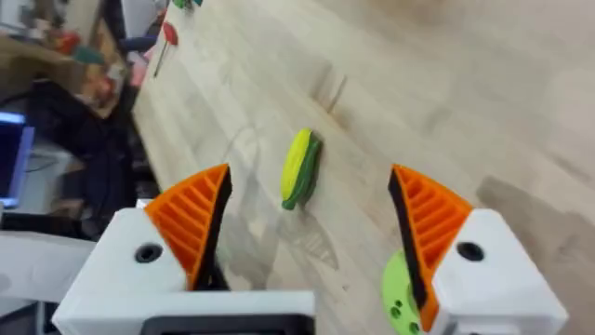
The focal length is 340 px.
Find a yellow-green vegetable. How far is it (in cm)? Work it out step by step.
Pixel: (299, 167)
Edges: (291, 209), (309, 129)
Size in the image = sqrt((309 - 291)^2 + (209 - 129)^2) = 82 px
Real size ≈ 9.3 cm
Depth = focal length * real size / size in the image = 340 * 9.3 / 82 = 38.6 cm
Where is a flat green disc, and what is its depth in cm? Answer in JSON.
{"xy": [400, 298], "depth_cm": 28.2}
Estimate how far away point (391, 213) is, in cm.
31.4
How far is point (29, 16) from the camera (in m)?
3.091
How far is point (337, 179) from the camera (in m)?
0.363
